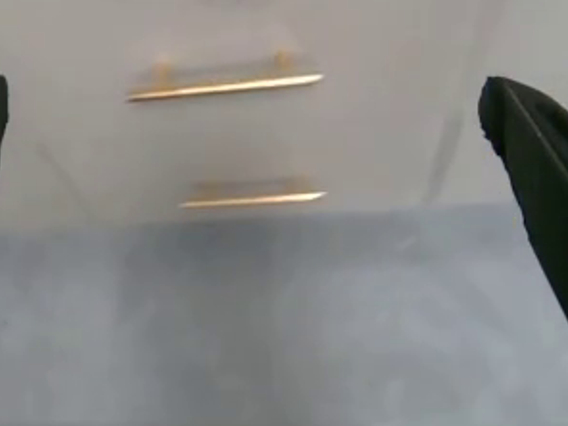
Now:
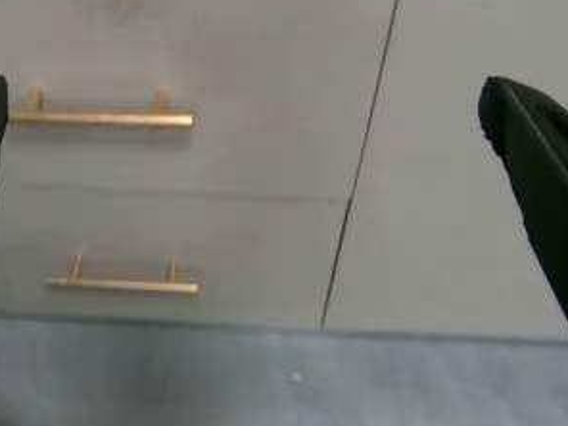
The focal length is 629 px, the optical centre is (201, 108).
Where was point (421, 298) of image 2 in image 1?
hidden
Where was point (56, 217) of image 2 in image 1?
[190, 154]
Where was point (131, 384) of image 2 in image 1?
[264, 270]
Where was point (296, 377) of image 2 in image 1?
[408, 249]
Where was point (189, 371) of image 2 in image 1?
[312, 254]
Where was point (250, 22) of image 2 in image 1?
out of view
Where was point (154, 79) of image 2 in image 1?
[272, 42]
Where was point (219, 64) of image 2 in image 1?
[331, 22]
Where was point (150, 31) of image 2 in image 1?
[267, 6]
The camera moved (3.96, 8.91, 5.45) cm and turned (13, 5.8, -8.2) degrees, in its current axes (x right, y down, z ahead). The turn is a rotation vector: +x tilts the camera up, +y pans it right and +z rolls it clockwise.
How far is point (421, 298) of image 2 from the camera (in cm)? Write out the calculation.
Same point in image 1: hidden, so can't triangulate
Depth by eye ≈ 68.9 cm
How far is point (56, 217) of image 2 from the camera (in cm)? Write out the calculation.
Same point in image 1: (190, 154)
Lens distortion: small
With the camera's turn undone = (190, 154) rotated by (-13, -5.8, 8.2) degrees = (107, 296)
Shift in y = 296 − 217 = 79 px
Pixels from centre = 296 − 108 = 188 px
Depth = (focal length × move down − pixels from centre × move ahead) ÷ shift = (629 × 8.91 − 188 × 5.45) ÷ 79 = (5604.39 − 1024.6) ÷ 79 = 4579.79 ÷ 79 = 58.0 cm
